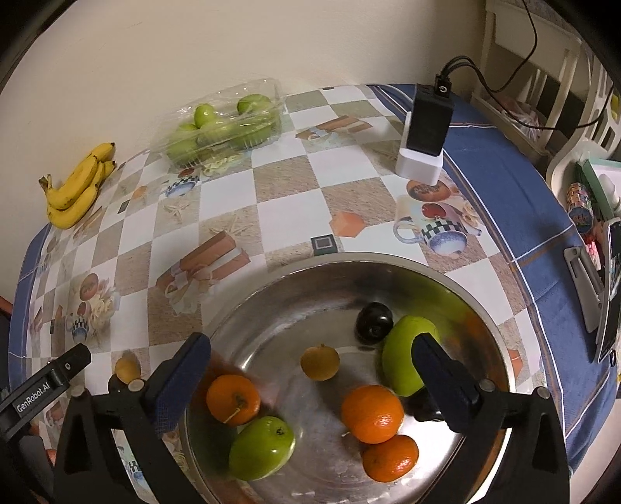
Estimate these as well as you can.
The distance between the lens and the spot at (387, 419) is 108mm.
Ranking the spot at (350, 211) and the spot at (210, 444) by depth, the farther comes out as the spot at (350, 211).
Looking at the spot at (340, 142) and the spot at (269, 372), what sits nearer the lens is the spot at (269, 372).
In this photo, of the spot at (406, 337) and the spot at (215, 156), the more distant one is the spot at (215, 156).
The direct distance between the spot at (269, 372) and the spot at (215, 156) works out to 272mm.
